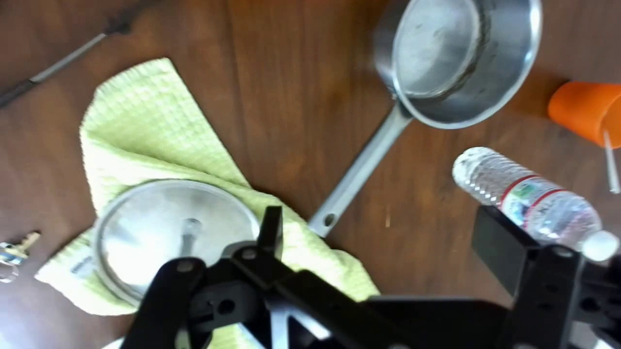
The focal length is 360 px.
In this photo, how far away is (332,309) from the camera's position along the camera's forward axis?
83 millimetres

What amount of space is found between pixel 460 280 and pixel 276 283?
2.008ft

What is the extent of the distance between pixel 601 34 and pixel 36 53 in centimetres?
64.3

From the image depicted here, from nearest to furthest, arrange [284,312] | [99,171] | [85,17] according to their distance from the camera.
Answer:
[284,312] → [85,17] → [99,171]

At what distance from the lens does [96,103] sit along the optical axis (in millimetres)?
336

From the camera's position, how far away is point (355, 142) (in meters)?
0.444

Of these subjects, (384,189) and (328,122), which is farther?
(384,189)

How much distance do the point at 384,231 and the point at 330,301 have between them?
0.451 metres

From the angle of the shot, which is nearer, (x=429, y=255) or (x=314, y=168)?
(x=314, y=168)

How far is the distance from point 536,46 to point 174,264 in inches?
15.11

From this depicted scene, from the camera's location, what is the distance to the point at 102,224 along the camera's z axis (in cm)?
39.4

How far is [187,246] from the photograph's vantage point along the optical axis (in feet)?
1.307

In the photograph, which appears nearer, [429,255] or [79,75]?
[79,75]

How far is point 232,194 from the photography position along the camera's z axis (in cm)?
41.3

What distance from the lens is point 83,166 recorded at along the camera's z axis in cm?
37.4

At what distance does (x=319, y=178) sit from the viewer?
453 millimetres

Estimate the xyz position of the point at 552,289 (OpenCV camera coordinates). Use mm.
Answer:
(60, 28, 89)

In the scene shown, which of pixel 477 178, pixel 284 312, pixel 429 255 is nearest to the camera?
pixel 284 312

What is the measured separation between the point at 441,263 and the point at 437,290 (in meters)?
0.060

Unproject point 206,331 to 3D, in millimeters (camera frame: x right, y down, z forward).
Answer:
(-33, 49, 111)

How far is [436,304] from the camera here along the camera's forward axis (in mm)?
94

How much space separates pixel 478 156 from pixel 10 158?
537mm

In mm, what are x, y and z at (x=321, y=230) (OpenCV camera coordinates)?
(9, 53, 347)
